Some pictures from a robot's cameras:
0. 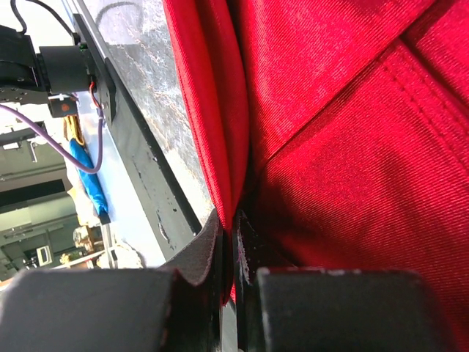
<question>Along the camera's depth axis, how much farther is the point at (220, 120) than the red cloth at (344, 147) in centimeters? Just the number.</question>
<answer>2.4</answer>
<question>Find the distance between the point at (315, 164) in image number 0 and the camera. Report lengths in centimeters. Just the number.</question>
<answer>10.3</answer>
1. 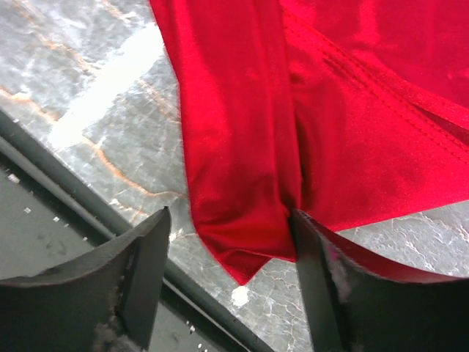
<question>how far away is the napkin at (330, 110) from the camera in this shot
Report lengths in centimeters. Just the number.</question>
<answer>14.9</answer>
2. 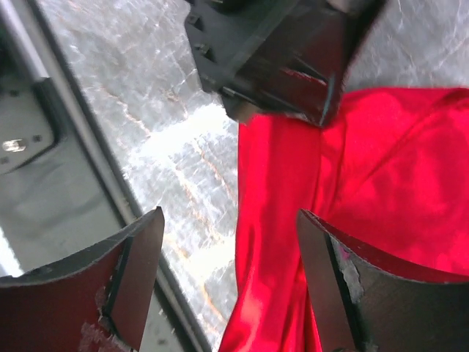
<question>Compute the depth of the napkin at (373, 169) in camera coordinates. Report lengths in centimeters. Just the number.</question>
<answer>18.4</answer>
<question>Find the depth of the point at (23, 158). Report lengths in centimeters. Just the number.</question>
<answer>23.5</answer>
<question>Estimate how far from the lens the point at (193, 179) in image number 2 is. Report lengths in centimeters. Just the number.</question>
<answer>21.4</answer>
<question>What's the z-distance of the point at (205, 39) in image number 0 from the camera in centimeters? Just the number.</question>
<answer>11.4</answer>
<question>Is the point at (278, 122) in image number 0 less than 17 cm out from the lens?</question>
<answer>yes</answer>
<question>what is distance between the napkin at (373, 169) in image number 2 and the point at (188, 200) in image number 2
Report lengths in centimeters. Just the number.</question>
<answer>13.1</answer>
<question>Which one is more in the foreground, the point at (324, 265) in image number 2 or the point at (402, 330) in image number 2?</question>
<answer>point at (402, 330) in image number 2</answer>
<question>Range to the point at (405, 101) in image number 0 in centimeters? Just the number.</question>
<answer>7.3</answer>
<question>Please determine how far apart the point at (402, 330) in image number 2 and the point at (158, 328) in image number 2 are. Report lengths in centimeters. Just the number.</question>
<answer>22.3</answer>
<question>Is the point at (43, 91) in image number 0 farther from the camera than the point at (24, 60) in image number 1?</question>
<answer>yes</answer>
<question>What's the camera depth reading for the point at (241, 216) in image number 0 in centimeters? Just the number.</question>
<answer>13.0</answer>
